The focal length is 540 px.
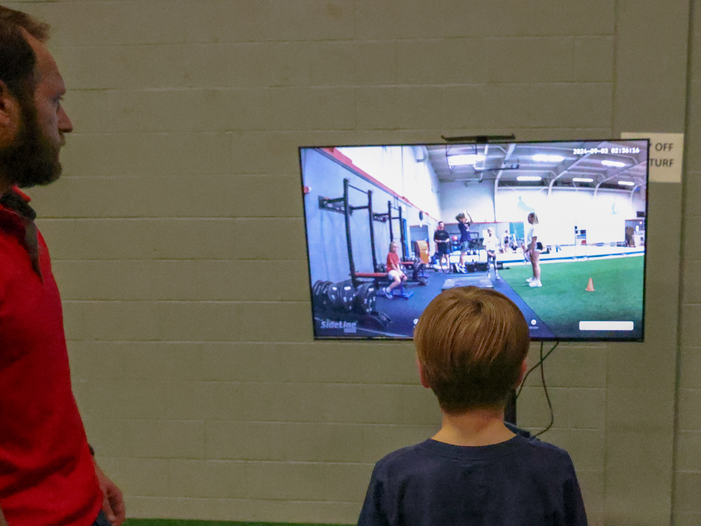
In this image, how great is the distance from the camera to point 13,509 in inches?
40.4

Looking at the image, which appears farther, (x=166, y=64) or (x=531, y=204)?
(x=166, y=64)

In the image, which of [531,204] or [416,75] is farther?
[416,75]

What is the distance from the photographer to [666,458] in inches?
93.3

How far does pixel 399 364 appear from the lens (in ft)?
8.04

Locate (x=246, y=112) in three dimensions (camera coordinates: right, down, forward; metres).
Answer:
(-0.46, -0.66, 2.39)

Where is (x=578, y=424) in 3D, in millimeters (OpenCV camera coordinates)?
(1004, 709, 2398)

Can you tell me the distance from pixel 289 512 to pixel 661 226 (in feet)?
6.86

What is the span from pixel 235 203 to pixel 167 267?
439 mm

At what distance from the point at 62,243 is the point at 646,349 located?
8.69 feet

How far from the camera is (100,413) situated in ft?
8.54

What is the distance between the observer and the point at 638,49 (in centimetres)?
220

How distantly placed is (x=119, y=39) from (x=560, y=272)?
6.87 ft

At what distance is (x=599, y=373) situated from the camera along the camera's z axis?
2367mm

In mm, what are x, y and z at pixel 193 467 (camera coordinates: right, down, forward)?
(-749, 977, 2596)

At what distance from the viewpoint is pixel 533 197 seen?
73.4 inches

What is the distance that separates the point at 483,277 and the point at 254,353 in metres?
1.16

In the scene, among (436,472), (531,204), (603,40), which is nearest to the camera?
(436,472)

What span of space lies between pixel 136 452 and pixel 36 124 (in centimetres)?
198

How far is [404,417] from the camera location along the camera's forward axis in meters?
2.47

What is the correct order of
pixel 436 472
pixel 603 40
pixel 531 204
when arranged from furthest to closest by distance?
1. pixel 603 40
2. pixel 531 204
3. pixel 436 472

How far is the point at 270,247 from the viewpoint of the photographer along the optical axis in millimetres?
2459

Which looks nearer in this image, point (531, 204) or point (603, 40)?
point (531, 204)
